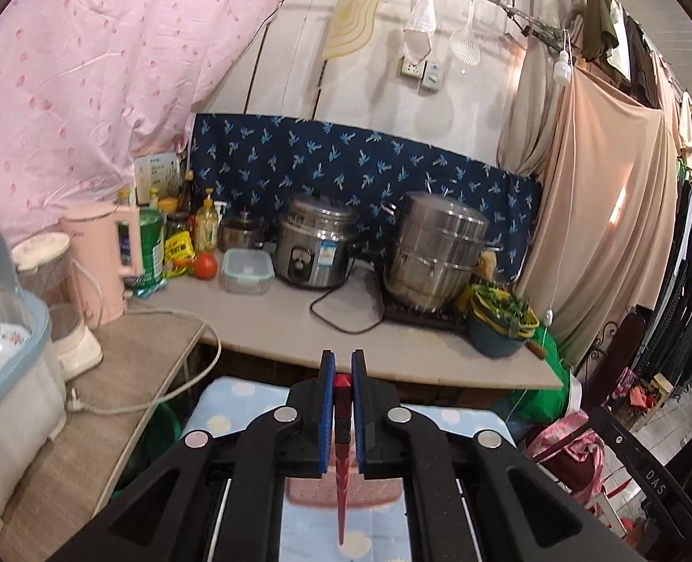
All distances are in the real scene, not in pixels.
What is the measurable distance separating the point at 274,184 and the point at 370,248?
0.46 meters

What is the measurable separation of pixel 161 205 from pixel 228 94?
1.804 ft

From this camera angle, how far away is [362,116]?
1.02 metres

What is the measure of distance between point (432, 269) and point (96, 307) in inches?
32.49

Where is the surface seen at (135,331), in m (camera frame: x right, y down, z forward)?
(-0.445, 0.107, 0.492)

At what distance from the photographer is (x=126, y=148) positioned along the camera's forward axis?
61.8cm

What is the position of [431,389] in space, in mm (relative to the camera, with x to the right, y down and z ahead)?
(268, 342, 844)

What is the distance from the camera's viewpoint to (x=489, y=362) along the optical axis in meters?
0.76

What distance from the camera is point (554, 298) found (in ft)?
3.54

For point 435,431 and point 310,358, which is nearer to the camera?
point 435,431

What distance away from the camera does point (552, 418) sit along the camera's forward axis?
2.692 feet

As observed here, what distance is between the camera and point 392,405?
0.282ft

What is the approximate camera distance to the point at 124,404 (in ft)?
1.11

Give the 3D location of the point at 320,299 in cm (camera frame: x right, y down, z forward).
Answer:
(-7.6, 5.5, 86.2)

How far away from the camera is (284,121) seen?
924 mm

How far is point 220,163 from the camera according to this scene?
1003mm

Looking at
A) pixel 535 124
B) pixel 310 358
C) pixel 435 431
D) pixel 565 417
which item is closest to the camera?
pixel 435 431

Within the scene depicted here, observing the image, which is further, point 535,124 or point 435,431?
point 535,124

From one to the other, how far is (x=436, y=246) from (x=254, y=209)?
28.73 inches

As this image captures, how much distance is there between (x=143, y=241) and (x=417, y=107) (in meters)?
1.08

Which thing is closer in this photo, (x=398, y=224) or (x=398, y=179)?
(x=398, y=224)

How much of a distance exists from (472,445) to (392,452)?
2.1 cm

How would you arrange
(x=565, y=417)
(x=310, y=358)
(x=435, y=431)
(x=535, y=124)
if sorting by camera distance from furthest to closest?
1. (x=535, y=124)
2. (x=565, y=417)
3. (x=310, y=358)
4. (x=435, y=431)
